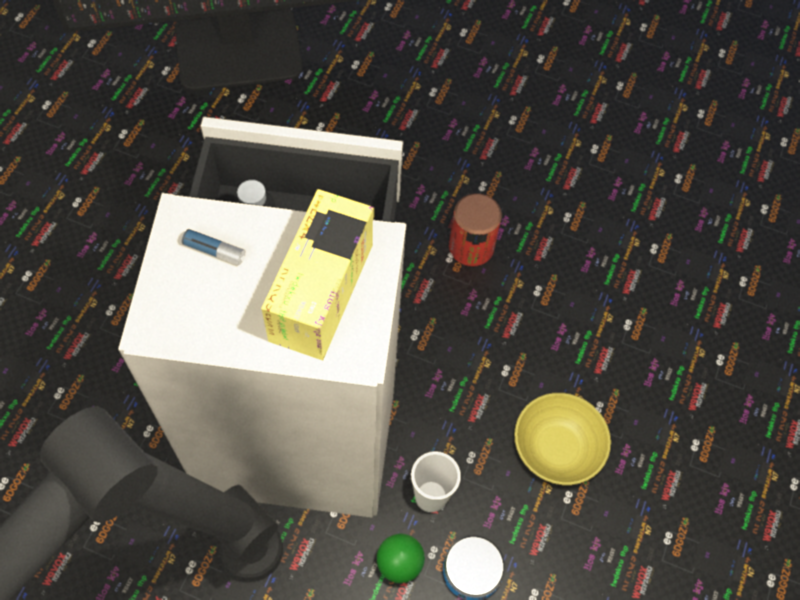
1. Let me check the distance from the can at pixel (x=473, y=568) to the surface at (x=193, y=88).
My estimate is 0.96 meters.
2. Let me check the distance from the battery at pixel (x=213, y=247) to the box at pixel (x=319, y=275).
My estimate is 0.14 meters.
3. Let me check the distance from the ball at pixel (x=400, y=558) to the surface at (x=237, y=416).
My estimate is 0.37 meters.
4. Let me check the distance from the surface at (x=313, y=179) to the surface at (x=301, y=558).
My estimate is 0.56 meters.
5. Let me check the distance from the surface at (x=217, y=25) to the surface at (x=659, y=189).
My estimate is 0.85 meters.
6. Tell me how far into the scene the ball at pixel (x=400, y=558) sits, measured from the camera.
Roughly 1.34 meters.
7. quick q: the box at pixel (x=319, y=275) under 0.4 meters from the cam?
Nope.
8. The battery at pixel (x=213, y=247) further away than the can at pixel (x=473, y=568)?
Nope.
